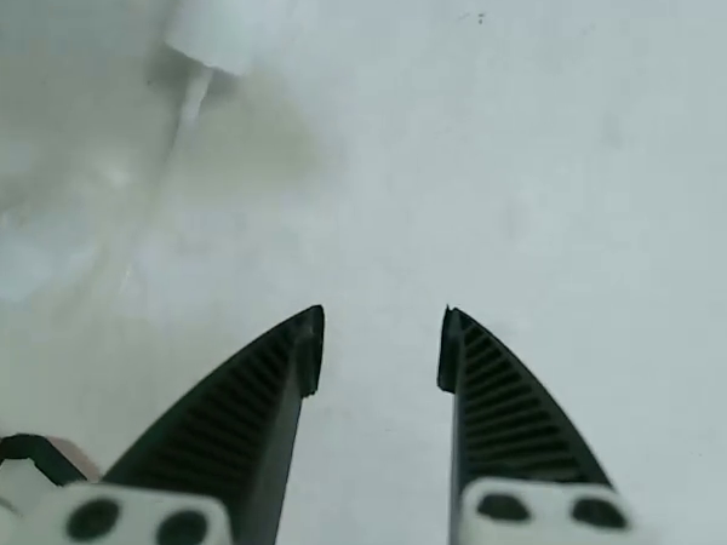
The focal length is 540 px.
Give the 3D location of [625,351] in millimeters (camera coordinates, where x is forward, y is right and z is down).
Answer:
(195, 94, 28)

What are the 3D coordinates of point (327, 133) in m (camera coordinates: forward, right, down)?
(0.165, -0.011, -0.042)

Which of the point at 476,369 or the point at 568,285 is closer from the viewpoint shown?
the point at 476,369

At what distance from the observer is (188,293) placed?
7.14 inches

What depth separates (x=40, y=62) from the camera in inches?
6.16

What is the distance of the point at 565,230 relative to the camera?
0.18m

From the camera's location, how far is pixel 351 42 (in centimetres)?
15.7

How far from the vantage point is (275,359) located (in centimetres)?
11.6

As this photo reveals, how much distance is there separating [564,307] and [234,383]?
0.12 m

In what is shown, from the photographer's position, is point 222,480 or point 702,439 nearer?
point 222,480

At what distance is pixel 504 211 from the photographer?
175 millimetres

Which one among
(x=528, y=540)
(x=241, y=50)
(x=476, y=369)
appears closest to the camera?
(x=528, y=540)

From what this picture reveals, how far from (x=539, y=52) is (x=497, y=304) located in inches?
3.15

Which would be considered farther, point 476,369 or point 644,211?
point 644,211

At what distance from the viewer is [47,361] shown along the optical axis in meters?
0.19

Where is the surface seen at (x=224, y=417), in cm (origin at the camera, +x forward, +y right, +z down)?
(9.8, -2.5, 2.6)

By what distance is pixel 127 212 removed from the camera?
172 mm

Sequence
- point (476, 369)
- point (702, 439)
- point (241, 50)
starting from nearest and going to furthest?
point (476, 369) < point (241, 50) < point (702, 439)

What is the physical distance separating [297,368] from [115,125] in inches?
3.85

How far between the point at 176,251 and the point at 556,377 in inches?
5.46

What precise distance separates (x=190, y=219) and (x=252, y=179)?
24mm

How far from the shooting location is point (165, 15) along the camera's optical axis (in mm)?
153

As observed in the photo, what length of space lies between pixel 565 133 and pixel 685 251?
6.0 centimetres
